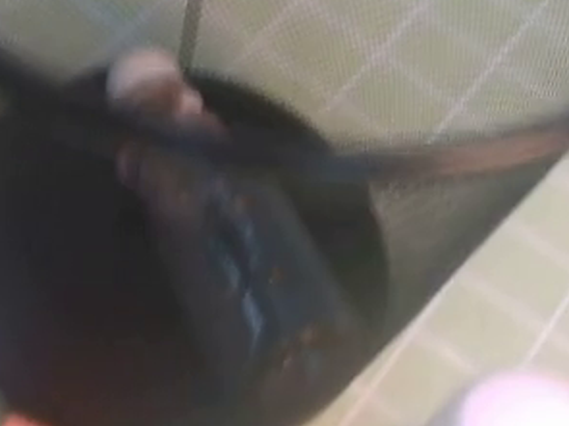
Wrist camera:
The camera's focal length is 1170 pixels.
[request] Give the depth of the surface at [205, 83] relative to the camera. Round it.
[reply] Approximately 53 cm.
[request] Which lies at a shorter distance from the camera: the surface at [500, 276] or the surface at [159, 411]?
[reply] The surface at [159, 411] is nearer.
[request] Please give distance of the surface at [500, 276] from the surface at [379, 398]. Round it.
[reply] I'd say 9 cm.
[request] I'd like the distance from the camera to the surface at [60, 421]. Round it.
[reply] 43 cm or so.
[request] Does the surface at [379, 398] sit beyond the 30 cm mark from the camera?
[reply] Yes.
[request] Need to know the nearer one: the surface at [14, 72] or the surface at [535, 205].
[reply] I'd say the surface at [14, 72].
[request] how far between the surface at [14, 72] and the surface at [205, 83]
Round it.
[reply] About 29 cm, straight-line.
